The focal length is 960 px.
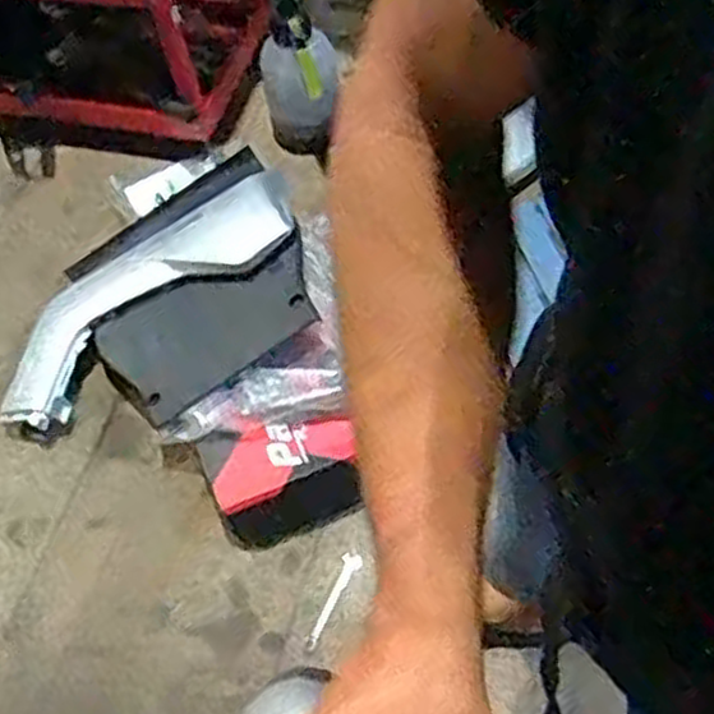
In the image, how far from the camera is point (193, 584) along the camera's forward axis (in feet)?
4.581

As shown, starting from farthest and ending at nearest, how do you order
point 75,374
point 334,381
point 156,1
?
point 156,1 → point 75,374 → point 334,381

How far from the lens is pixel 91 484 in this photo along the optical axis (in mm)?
1472

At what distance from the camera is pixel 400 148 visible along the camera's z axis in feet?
1.232

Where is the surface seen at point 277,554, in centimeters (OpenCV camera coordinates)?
(-11.4, 28.6, 139.3)

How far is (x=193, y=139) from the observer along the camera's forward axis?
1.764 meters

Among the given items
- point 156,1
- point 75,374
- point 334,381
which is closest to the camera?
point 334,381

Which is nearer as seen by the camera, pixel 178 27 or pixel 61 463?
pixel 61 463

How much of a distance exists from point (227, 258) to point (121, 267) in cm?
17.8

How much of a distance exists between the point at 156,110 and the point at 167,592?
0.875 m

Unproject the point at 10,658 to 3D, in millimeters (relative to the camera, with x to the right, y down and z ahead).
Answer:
(-482, 420, 1352)

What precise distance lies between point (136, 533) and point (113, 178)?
686 millimetres

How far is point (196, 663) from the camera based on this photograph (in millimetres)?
1321

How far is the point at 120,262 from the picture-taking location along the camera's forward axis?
1.541 metres

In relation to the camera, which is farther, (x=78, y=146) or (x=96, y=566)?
(x=78, y=146)

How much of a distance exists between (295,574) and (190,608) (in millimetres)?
157

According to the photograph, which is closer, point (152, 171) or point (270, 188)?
point (270, 188)

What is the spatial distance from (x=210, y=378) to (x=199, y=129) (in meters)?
0.568

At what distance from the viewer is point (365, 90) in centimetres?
37.8

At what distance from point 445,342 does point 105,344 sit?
1.202m

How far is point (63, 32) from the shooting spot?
5.788 ft

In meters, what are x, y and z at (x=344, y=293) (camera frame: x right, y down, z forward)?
(-0.005, -0.027, 0.398)

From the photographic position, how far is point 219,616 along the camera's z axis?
4.434 ft
